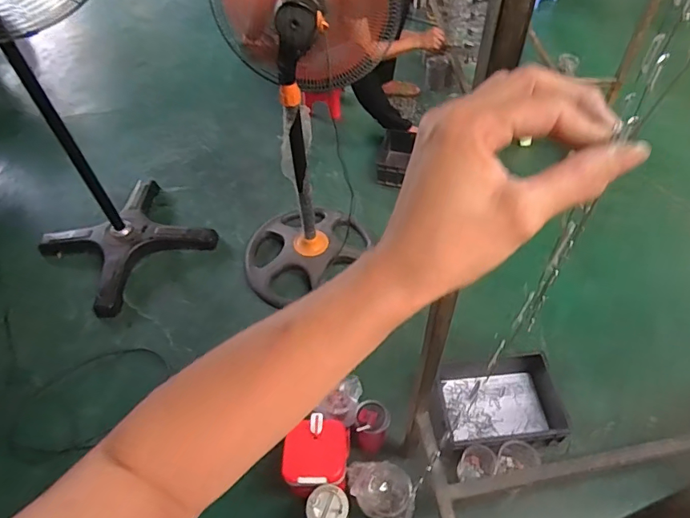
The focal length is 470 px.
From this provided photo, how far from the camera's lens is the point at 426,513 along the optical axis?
1.205 metres

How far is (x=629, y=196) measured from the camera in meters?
2.020

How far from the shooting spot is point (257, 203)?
2.132 meters

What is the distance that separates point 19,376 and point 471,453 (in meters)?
1.283

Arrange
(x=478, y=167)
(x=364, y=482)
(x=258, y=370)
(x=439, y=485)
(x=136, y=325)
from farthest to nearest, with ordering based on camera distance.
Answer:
(x=136, y=325) → (x=364, y=482) → (x=439, y=485) → (x=258, y=370) → (x=478, y=167)

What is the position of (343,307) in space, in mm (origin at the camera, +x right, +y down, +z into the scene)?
(0, 23, 223)

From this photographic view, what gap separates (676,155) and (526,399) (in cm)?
150.5

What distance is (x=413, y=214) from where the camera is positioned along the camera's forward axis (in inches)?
7.97

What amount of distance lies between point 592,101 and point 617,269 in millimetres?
2034

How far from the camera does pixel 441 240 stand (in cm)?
19.6

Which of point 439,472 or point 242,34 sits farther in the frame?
point 242,34

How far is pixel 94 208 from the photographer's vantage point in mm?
2058

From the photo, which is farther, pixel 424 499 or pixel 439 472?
pixel 424 499

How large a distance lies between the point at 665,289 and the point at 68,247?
7.754 feet

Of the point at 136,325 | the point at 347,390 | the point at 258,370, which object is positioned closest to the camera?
the point at 258,370

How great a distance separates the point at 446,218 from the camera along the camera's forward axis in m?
0.194

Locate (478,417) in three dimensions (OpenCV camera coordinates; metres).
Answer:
(0.391, 0.464, 1.367)

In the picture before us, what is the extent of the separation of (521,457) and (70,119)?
238.7cm

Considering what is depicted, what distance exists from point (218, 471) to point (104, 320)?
4.976ft

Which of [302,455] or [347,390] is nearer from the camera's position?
[302,455]

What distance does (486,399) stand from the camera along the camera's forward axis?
1397 mm

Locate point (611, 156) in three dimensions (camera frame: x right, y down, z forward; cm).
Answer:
(10.9, -4.2, 18.7)

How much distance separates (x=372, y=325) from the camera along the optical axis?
0.748ft
